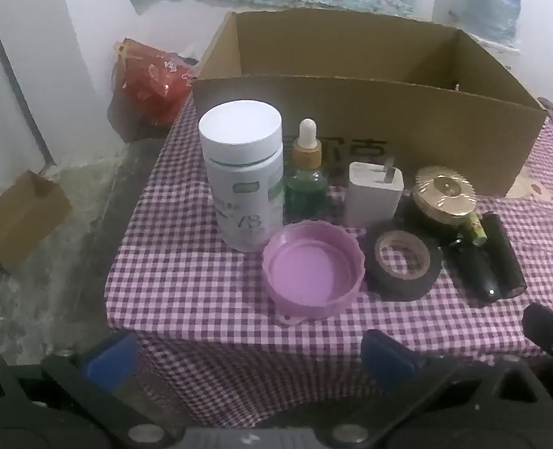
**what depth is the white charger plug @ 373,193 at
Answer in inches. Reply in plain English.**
Measured from the camera, the white charger plug @ 373,193 is 10.5 in away.

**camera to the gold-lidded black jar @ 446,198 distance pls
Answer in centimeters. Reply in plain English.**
Relative to the camera, the gold-lidded black jar @ 446,198 sits at a depth of 26.6 cm.

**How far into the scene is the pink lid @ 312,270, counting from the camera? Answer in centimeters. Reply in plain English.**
The distance between the lens and the pink lid @ 312,270 is 26.1 cm.

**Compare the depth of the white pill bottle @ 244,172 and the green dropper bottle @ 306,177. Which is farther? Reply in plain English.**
Seen from the camera, of the white pill bottle @ 244,172 and the green dropper bottle @ 306,177 the further one is the green dropper bottle.

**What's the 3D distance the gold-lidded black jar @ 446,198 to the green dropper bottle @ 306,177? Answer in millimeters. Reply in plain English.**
The green dropper bottle @ 306,177 lies at a distance from the gold-lidded black jar @ 446,198 of about 124 mm.

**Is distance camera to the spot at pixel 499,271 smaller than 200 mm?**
Nope.

